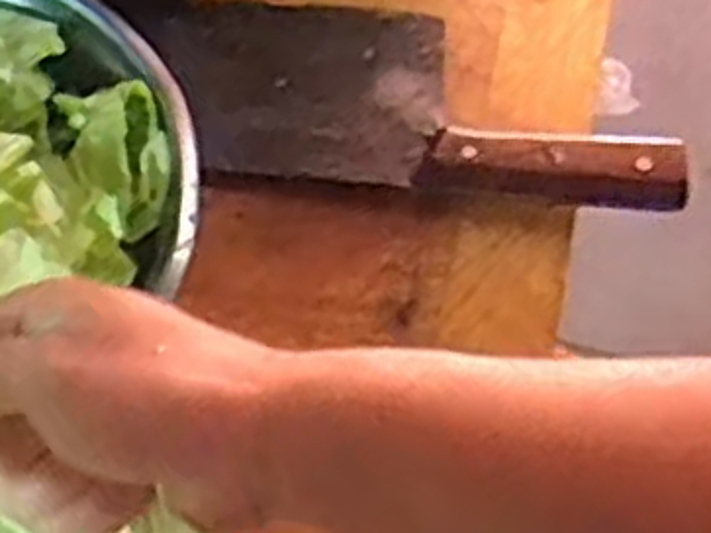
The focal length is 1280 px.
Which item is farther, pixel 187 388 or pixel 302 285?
pixel 302 285

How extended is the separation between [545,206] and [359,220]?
3.36 inches

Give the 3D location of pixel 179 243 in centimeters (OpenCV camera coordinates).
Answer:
(-7.1, -0.9, 51.6)

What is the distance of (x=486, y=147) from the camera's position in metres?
0.586

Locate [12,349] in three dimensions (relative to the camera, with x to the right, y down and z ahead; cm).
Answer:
(-10.1, 2.5, 36.9)

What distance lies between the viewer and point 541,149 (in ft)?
1.932

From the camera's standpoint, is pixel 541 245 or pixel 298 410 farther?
pixel 541 245

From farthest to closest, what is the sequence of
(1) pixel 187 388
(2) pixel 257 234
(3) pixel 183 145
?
(2) pixel 257 234 > (3) pixel 183 145 > (1) pixel 187 388

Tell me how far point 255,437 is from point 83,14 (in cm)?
25.7

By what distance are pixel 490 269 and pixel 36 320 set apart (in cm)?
25.3

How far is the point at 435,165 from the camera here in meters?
0.588

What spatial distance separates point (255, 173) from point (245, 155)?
1.0 cm

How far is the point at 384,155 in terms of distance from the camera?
595 millimetres

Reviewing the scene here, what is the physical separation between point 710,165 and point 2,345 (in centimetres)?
130.8

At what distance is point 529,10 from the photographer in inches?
25.99

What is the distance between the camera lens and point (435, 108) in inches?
23.79

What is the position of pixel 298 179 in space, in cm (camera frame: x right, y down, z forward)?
(-2.6, -4.0, 58.9)

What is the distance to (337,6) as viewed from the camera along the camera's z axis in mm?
640

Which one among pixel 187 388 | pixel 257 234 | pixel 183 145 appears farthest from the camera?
pixel 257 234

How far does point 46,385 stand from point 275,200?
24.2cm

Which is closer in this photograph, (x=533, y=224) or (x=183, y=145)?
(x=183, y=145)

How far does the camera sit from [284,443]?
1.197 ft

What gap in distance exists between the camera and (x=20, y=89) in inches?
21.30
